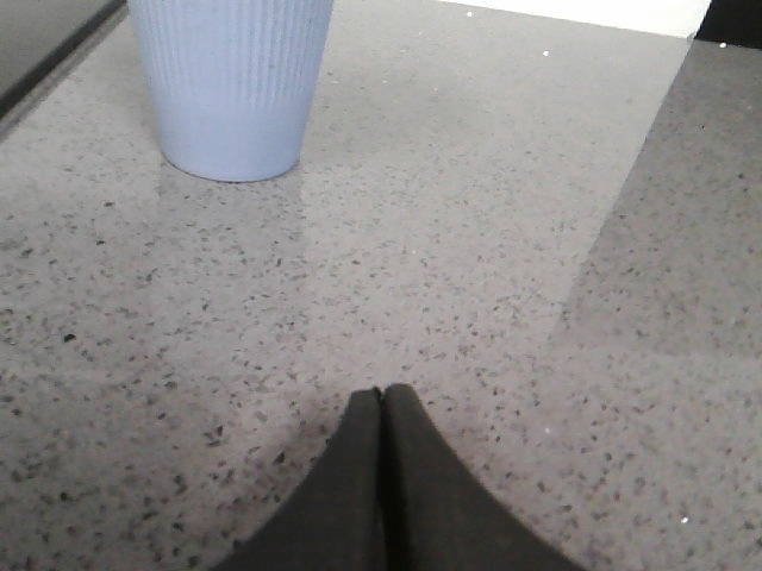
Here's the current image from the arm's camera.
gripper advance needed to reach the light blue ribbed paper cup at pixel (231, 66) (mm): 112
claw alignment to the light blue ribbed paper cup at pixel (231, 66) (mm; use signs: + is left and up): (51, 67)
